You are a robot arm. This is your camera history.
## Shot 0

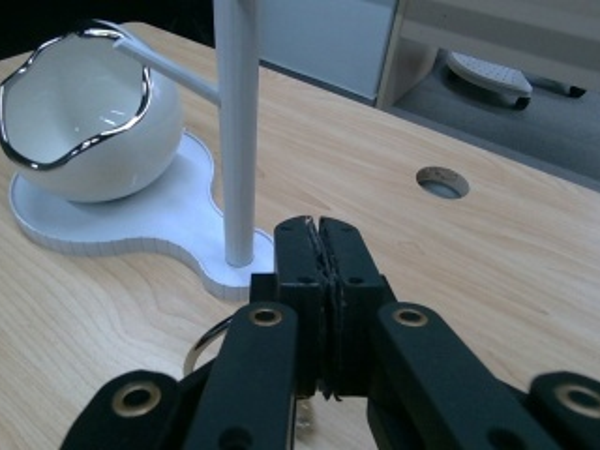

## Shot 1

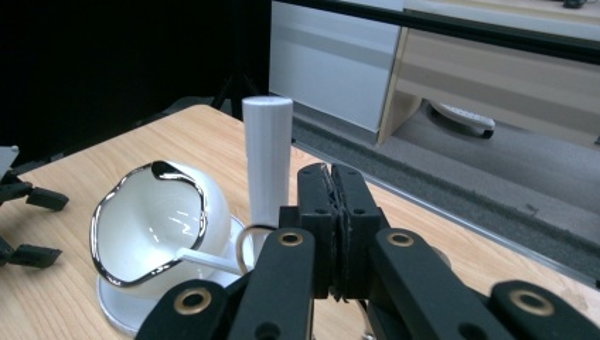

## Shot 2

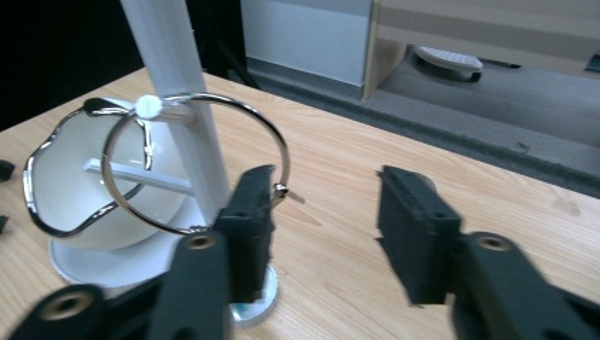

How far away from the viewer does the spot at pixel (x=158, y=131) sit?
25.9cm
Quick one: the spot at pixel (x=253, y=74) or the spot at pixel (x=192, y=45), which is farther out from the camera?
the spot at pixel (x=253, y=74)
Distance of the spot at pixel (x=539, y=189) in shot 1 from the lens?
142.3cm
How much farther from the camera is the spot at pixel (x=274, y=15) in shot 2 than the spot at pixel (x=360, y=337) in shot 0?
150.2cm
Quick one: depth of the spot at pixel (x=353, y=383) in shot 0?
8.1cm
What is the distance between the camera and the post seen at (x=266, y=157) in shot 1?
13.4cm
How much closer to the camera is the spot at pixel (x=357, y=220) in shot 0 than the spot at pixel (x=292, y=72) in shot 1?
142.3cm
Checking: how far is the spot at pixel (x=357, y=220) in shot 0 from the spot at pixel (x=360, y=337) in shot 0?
27.0cm
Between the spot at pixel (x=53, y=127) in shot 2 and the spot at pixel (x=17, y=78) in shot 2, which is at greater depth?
the spot at pixel (x=17, y=78) in shot 2
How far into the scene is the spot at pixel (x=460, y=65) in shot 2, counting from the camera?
167.7cm
